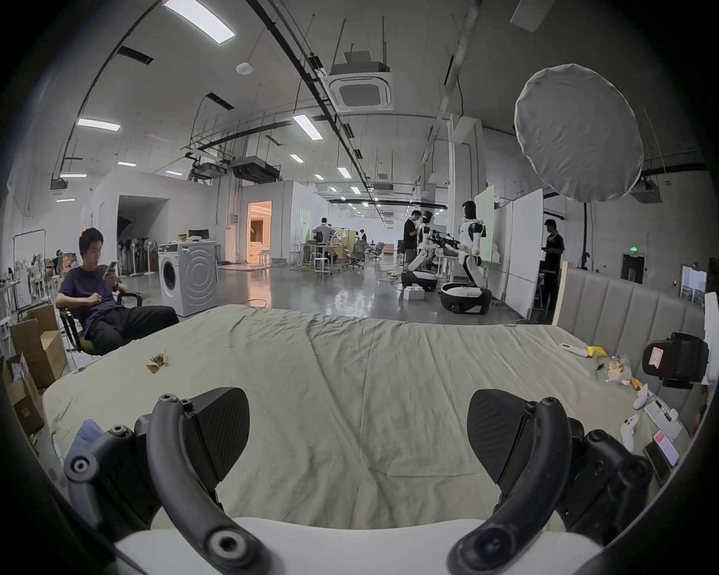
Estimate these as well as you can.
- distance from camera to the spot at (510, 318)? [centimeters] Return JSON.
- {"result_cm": 245.7}
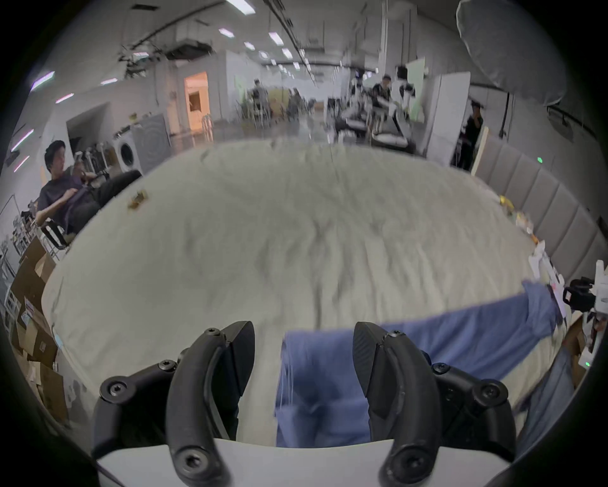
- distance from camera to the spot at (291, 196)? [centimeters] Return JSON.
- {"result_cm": 41.7}
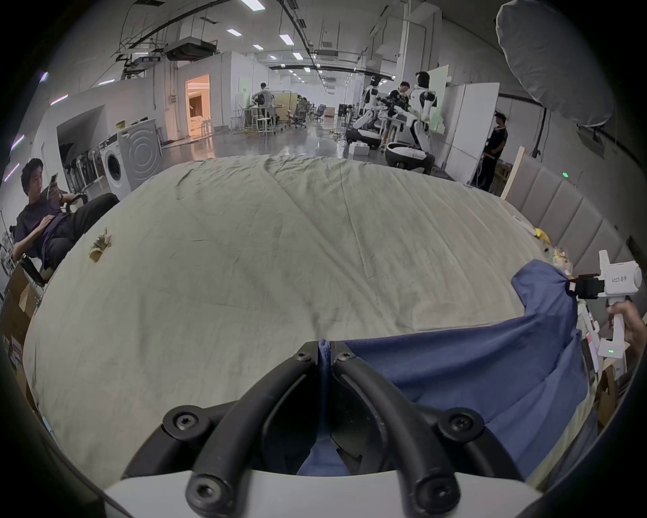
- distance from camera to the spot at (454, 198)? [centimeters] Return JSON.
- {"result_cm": 61.1}
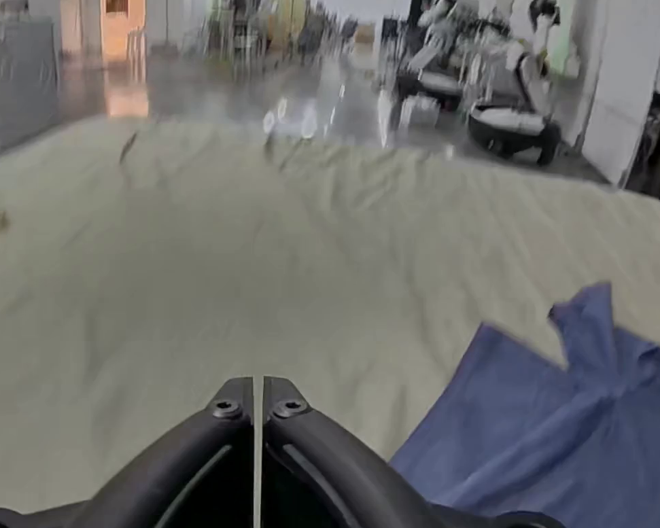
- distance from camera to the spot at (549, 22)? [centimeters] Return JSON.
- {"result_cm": 211.1}
